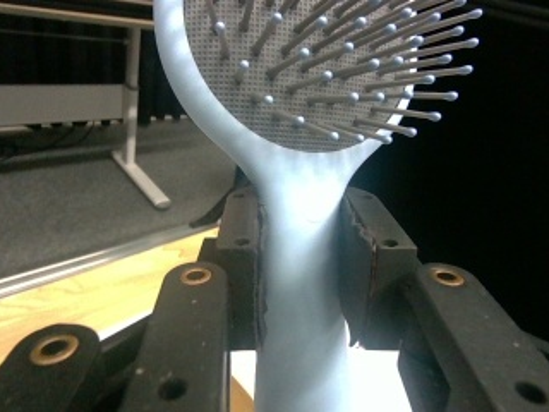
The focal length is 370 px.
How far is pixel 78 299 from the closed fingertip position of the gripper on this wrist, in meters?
0.33

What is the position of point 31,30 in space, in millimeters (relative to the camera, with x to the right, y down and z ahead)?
(-905, -656, 1353)

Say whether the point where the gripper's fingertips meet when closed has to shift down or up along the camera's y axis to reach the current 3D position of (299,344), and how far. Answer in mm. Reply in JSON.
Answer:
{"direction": "down", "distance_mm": 27}

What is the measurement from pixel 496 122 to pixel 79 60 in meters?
1.51

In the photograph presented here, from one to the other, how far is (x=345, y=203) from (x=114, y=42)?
5.736 feet

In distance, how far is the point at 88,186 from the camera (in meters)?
1.56

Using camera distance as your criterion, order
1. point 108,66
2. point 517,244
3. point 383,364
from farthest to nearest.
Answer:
point 108,66
point 517,244
point 383,364

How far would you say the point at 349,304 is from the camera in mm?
90

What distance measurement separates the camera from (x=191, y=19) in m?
0.08

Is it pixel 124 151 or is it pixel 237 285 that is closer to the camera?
pixel 237 285

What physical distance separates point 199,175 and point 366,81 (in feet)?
5.92

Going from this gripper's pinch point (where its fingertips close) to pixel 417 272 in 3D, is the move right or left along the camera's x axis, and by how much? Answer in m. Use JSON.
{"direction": "right", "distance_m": 0.022}

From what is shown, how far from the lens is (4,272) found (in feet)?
3.64

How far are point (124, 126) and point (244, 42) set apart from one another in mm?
1658

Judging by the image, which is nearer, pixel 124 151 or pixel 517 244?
pixel 517 244

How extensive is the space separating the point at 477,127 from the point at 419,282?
96.7cm

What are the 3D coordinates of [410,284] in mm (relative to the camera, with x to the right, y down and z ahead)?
(26, 15, 73)

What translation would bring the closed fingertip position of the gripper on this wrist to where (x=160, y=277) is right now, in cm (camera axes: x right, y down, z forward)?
(-13.0, 6.9, 28.6)

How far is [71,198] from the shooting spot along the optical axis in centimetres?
146.7

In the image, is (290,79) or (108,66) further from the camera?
(108,66)

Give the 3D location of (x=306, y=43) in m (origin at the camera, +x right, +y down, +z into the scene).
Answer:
(0.007, -0.037, 0.085)

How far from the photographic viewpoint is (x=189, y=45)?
0.267 ft

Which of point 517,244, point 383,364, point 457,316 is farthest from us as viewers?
point 517,244

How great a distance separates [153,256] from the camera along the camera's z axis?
436mm

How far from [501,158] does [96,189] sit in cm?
144.5

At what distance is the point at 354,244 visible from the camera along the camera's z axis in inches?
3.37

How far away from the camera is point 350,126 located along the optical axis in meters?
0.09
